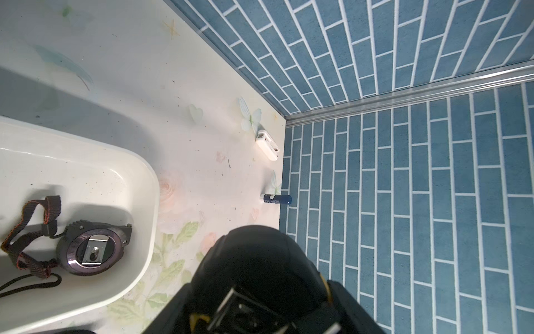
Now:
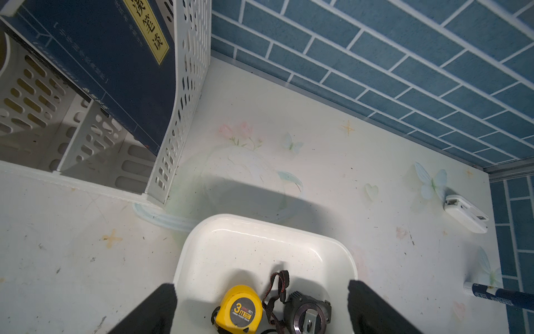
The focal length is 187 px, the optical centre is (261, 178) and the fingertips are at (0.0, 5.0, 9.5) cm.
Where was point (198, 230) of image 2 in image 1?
out of view
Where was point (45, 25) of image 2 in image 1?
out of view
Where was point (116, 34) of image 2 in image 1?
out of view
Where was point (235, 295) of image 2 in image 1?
out of view
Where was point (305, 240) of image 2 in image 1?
[96, 156]
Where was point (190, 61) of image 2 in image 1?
out of view
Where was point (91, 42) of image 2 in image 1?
out of view
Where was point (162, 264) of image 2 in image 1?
out of view
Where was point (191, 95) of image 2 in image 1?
out of view
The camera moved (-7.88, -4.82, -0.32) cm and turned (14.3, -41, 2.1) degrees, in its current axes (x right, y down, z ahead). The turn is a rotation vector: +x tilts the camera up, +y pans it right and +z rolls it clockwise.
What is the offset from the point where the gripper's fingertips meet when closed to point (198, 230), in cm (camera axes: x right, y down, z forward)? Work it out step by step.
Match in image 1: out of view, so can't triangulate
Depth ≈ 22.7 cm
Right of the camera ≈ -7.6 cm
Down from the camera ≈ 5.8 cm
From the fingertips = (right, down, depth) − fingertips = (-7.6, 5.8, 22.7) − (0.0, 5.0, 9.5) = (-7.6, 0.8, 13.2) cm
Between the fingers? no
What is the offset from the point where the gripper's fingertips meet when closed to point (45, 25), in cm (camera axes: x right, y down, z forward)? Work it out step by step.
Match in image 1: out of view, so can't triangulate
Depth ≈ 12.9 cm
Right of the camera ≈ -14.8 cm
Down from the camera ≈ -9.9 cm
From the fingertips = (right, down, depth) − fingertips = (-14.8, -9.9, 12.9) − (0.0, 5.0, 9.5) = (-14.8, -14.9, 3.4) cm
Between the fingers? no
